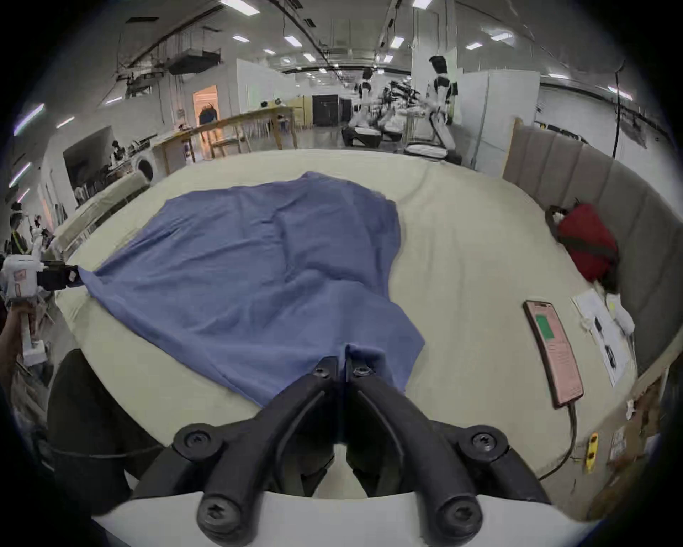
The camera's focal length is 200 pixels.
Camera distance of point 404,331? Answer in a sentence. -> The depth of point 404,331 is 183 mm.
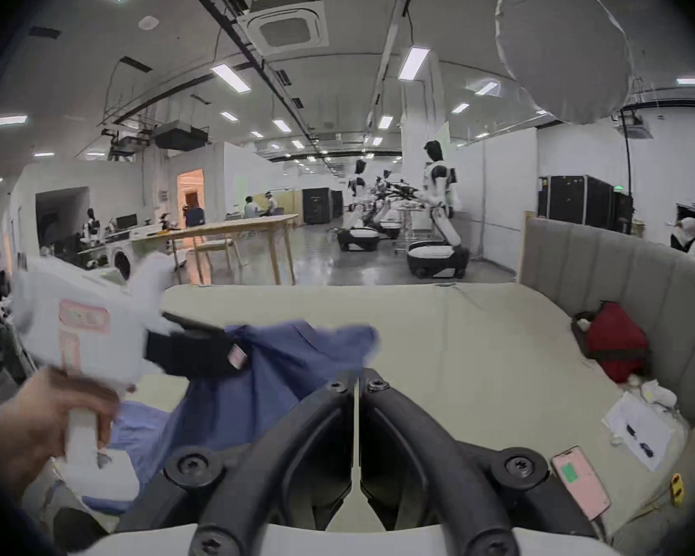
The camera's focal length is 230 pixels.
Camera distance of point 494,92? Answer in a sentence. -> The depth of point 494,92 is 4823 mm.
